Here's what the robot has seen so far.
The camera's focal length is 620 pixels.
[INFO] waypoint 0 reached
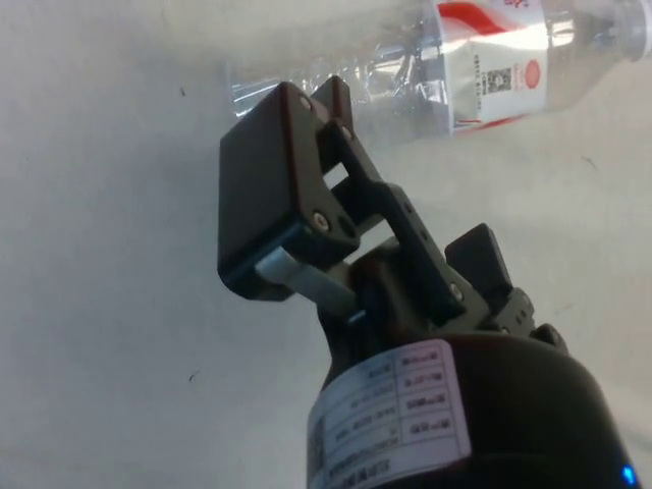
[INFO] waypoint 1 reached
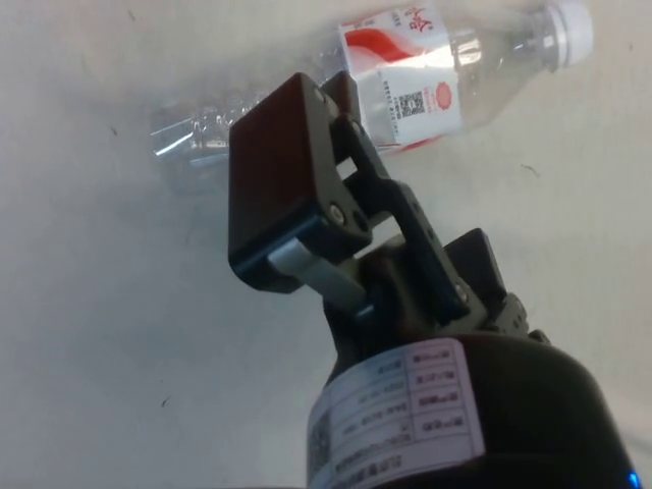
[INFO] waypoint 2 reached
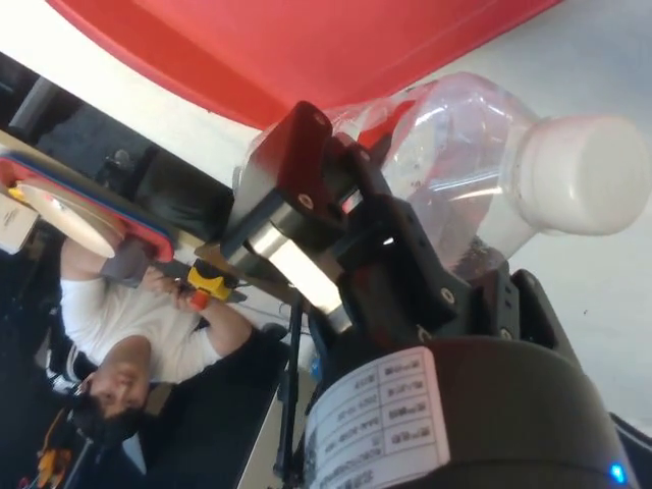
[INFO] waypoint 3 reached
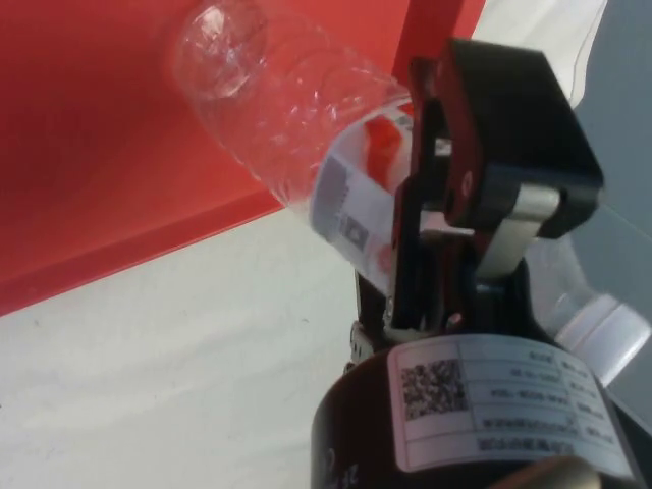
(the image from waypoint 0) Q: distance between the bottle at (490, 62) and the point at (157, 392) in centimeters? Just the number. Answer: 37.3
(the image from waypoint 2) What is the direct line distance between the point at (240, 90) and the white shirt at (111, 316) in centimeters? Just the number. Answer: 152.3
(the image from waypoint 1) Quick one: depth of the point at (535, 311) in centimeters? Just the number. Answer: 48.1
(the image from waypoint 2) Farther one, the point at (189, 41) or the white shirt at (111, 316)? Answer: white shirt at (111, 316)
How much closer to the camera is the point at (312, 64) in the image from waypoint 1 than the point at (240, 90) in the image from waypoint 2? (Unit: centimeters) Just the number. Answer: 10.9
